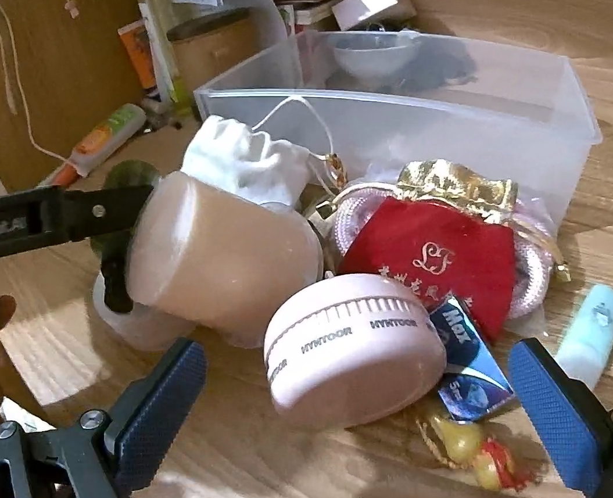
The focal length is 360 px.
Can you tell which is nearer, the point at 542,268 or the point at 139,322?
the point at 542,268

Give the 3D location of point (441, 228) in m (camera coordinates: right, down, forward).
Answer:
(0.059, -0.009, 0.149)

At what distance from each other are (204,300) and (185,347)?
1.03 inches

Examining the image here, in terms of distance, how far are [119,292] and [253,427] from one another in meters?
0.084

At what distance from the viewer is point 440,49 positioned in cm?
26.4

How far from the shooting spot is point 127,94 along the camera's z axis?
422mm

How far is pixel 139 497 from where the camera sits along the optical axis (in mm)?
123

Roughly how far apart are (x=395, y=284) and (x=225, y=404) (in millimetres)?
97

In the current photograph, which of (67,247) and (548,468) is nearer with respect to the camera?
(548,468)

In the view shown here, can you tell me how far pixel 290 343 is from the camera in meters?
0.105

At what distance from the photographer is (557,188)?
0.156 metres

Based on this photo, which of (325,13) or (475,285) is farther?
(325,13)

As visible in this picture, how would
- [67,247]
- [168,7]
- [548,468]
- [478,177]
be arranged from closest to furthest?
[548,468], [478,177], [67,247], [168,7]

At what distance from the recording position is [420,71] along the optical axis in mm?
292

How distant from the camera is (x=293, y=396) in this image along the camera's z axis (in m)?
0.100

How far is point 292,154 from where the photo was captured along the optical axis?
0.208 meters

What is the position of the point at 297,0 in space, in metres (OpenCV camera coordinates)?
(-0.018, -0.252, 0.303)

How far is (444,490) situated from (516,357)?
2.43 inches

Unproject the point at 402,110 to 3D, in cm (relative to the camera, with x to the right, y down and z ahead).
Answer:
(4.8, -7.2, 17.2)

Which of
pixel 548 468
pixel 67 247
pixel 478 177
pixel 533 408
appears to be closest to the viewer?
pixel 533 408

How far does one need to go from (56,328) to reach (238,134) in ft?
0.607

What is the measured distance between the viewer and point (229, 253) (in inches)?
4.80

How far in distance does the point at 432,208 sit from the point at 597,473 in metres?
0.130
